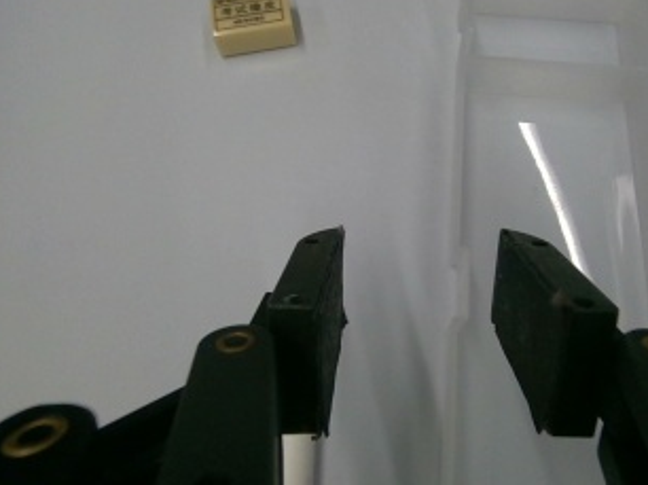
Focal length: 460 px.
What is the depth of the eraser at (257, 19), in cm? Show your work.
Real size ≈ 3.1 cm
Endpoints: (214, 27), (291, 14)
Apparent size = √((291 - 214)² + (27 - 14)²) = 78 px
Distance = focal length × real size / apparent size = 460 × 3.1 / 78 = 18.3 cm
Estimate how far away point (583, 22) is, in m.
0.199
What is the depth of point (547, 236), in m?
0.164
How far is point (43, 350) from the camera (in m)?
0.152
